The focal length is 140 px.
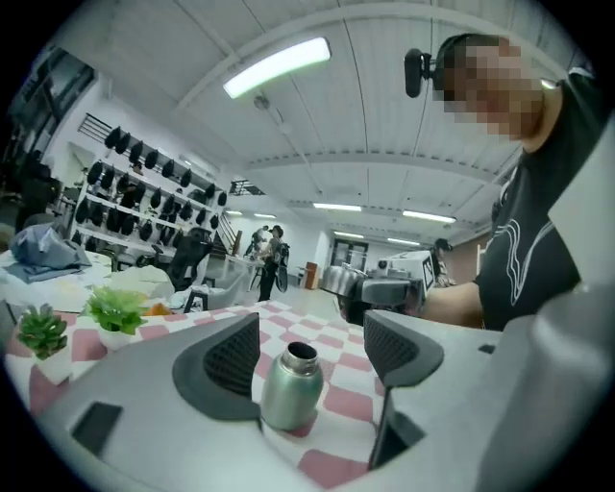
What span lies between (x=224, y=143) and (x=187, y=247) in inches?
93.97

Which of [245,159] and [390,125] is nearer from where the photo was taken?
[390,125]

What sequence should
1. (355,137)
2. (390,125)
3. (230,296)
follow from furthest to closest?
(355,137), (390,125), (230,296)

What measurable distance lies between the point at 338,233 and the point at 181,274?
14.656ft

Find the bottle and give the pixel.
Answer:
(288, 385)

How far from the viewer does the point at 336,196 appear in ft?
12.36

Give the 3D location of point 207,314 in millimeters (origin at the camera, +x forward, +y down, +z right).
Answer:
(337, 203, -293)

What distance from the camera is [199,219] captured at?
6.003 feet

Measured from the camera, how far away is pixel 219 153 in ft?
7.93

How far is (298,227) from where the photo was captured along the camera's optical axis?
5.01m

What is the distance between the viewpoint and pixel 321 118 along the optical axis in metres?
1.61

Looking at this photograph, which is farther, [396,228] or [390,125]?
[396,228]

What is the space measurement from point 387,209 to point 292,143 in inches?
117.74

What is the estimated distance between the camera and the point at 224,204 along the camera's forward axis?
223.5cm

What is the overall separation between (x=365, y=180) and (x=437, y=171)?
1385 mm

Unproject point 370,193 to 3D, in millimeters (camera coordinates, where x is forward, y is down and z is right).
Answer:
(3190, -1182, 1421)

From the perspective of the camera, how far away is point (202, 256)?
1568 millimetres

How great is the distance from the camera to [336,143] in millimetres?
2024
